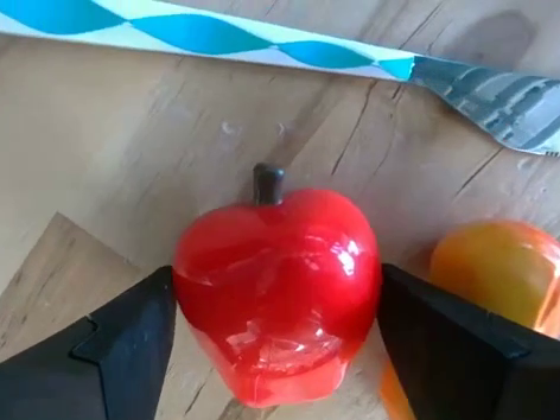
Prompt: Planning a pinch grasp: is the red apple narrower than the 100 millimeters finger gap? True or false?
Response: True

Prompt: Please tell me the depth of the knife as seen from the camera. Give it in mm.
Response: 88 millimeters

Prompt: How far into the scene is the orange fruit, counting from the camera, in mm?
Response: 76 millimeters

Prompt: The red apple — depth, in mm?
Response: 85 millimeters

